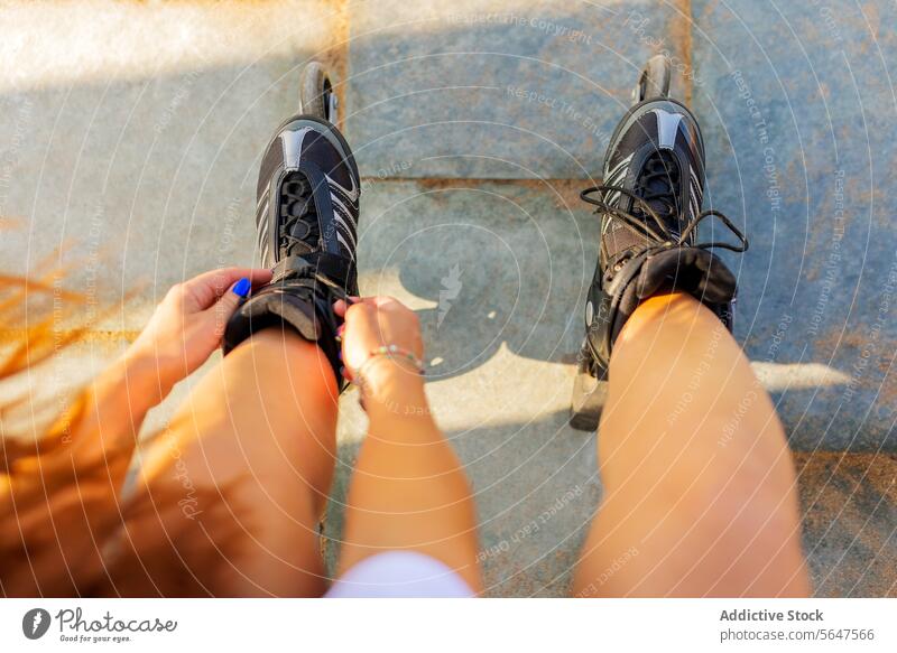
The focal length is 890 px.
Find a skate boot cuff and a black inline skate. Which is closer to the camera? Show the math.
Skate boot cuff: at (671, 279), depth ≈ 69.4 cm
Black inline skate: at (647, 230), depth ≈ 76.9 cm
Comparison: 69.4 < 76.9
Answer: skate boot cuff
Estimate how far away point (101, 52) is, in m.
0.868
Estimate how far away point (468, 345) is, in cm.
82.2
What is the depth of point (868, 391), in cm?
81.2
